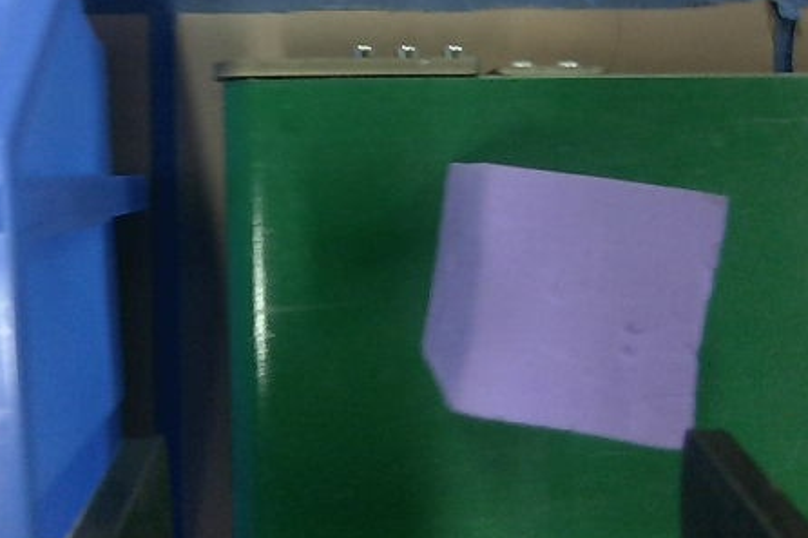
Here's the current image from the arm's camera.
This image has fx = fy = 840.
Operator: What does the purple block measure across?
Robot: approx. 8.2 centimetres
Operator: Distance of the purple block from the lens?
Robot: approx. 25.0 centimetres
